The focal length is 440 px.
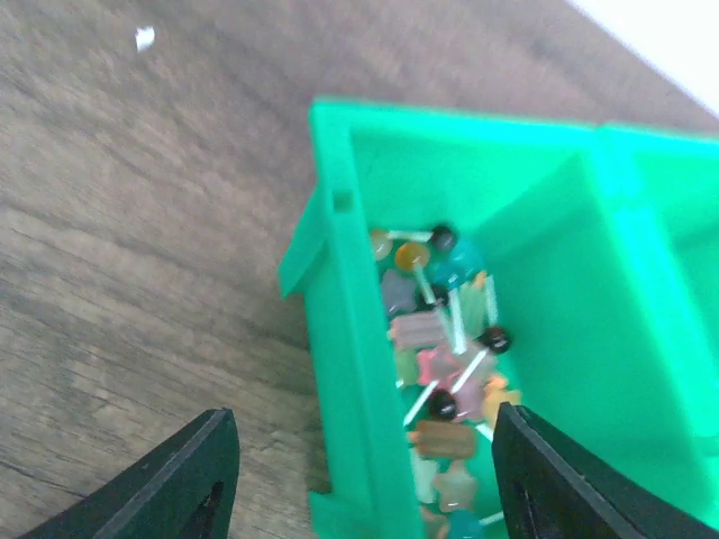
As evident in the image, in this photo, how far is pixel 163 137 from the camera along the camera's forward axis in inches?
7.72

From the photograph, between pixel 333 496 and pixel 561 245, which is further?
pixel 561 245

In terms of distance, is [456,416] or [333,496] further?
[456,416]

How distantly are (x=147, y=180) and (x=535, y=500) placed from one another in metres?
0.183

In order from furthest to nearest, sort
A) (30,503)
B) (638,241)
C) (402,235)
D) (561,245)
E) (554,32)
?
1. (554,32)
2. (402,235)
3. (561,245)
4. (638,241)
5. (30,503)

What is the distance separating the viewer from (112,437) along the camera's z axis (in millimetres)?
151

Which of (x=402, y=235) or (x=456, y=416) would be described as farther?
(x=402, y=235)

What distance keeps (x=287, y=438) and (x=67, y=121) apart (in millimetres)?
160

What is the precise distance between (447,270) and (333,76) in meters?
0.126

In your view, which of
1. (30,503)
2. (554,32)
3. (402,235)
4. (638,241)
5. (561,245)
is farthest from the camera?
(554,32)

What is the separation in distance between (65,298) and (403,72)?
215 millimetres

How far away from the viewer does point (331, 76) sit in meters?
0.244

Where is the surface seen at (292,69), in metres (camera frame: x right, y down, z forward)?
(-0.039, -0.110, 0.236)

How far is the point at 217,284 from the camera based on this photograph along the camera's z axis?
0.182m

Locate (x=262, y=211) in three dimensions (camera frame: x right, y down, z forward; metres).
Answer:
(-0.046, -0.028, 0.200)

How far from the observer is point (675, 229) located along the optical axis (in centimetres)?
26.1

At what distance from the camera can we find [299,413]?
176 mm

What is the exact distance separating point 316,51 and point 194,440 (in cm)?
23.0

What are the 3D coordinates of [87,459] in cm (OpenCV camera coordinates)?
(-9.3, 6.3, 14.6)

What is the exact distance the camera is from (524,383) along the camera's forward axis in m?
0.205

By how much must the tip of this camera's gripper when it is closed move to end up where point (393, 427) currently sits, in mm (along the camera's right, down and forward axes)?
(7, 3, 14)

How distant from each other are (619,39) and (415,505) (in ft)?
1.396

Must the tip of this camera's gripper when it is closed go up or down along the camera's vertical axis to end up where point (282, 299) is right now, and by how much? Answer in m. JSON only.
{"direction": "up", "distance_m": 0.024}

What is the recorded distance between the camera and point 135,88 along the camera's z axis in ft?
0.655

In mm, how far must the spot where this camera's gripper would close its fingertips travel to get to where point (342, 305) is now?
34

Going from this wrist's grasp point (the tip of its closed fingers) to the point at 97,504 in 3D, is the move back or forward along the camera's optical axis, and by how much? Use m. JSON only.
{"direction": "back", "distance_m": 0.039}

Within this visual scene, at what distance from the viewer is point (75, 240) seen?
0.169 m
